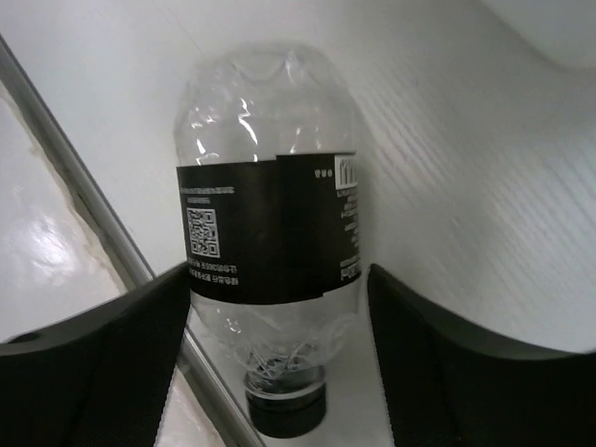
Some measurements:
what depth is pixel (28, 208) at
21.7 cm
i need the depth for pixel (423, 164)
14.1 cm
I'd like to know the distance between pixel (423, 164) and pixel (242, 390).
13.0 cm
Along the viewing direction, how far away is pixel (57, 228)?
21.0 cm
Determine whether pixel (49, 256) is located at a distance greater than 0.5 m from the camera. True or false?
false
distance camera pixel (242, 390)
17.6 cm
